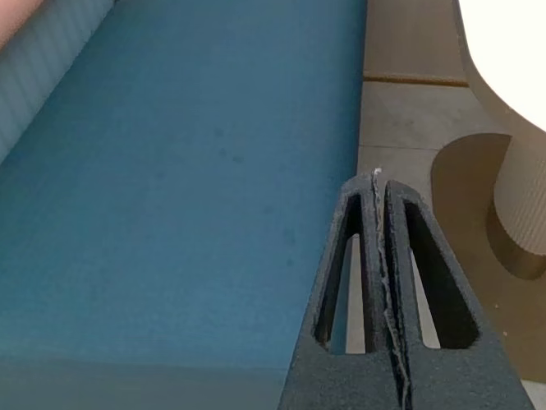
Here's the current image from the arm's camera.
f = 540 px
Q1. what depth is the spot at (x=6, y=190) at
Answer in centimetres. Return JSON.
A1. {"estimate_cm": 77.0}

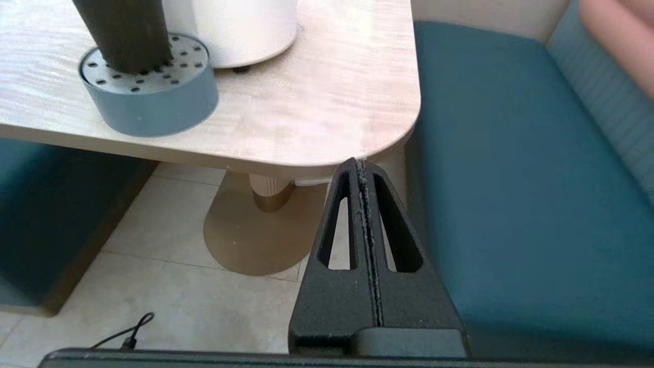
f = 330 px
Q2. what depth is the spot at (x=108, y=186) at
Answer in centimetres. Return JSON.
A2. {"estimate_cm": 95.4}

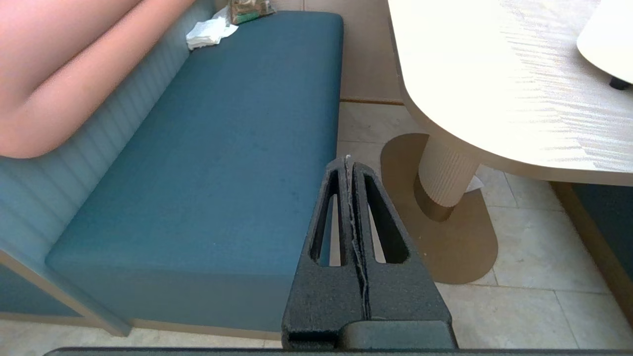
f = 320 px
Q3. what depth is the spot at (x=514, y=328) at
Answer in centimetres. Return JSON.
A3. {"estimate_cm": 101.4}

